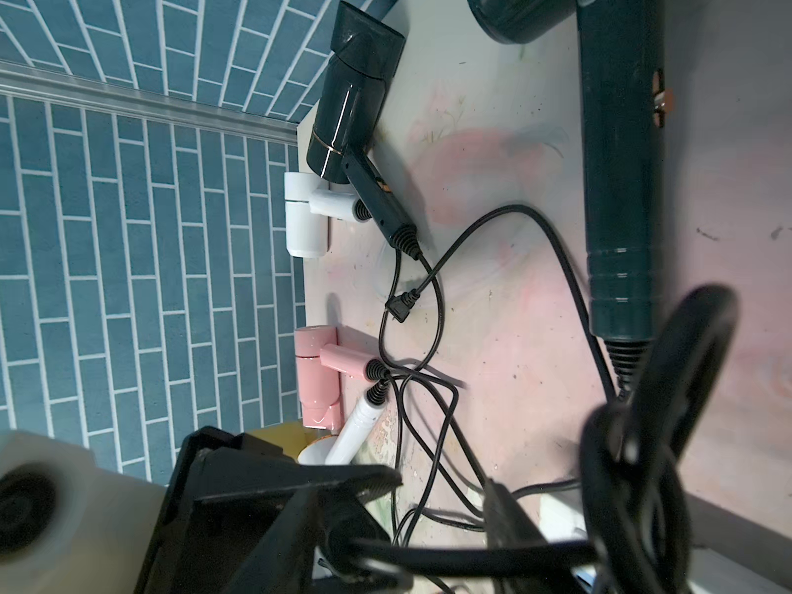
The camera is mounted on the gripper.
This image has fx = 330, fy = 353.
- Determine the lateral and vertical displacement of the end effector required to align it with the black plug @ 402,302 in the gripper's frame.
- 0.9 centimeters to the right, then 6.6 centimeters down
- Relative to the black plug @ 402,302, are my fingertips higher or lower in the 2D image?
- lower
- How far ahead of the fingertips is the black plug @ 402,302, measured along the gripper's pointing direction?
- 25.7 centimeters
